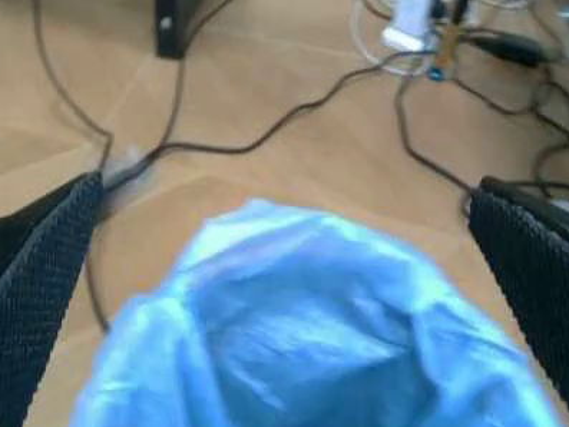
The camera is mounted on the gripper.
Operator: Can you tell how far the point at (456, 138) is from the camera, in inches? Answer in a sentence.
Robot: The depth of the point at (456, 138) is 34 in.
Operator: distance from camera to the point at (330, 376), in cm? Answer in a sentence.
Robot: The point at (330, 376) appears at a camera distance of 30 cm.
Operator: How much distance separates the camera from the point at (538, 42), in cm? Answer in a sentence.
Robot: The range from the camera to the point at (538, 42) is 109 cm.
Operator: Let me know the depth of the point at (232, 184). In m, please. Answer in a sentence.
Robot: Along the camera's viewing axis, the point at (232, 184) is 0.72 m out.
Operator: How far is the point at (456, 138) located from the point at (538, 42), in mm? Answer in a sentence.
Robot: The distance of the point at (456, 138) from the point at (538, 42) is about 411 mm.
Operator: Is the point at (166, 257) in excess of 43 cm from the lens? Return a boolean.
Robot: true
